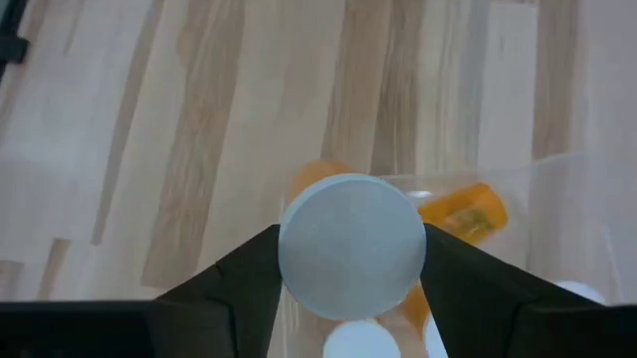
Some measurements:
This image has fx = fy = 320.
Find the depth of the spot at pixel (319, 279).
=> I'd estimate 9.6 cm.
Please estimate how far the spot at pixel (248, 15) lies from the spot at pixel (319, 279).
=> I get 29.3 cm.
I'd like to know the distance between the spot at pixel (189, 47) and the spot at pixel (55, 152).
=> About 15.8 cm.
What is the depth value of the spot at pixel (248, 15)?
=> The spot at pixel (248, 15) sits about 30.9 cm away.
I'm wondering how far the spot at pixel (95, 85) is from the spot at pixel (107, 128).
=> 4.8 cm or so.
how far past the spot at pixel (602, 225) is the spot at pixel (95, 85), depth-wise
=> Close to 4.8 cm.
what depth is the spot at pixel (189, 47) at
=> Looks like 30.7 cm.
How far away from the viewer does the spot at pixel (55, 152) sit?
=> Estimated at 29.5 cm.
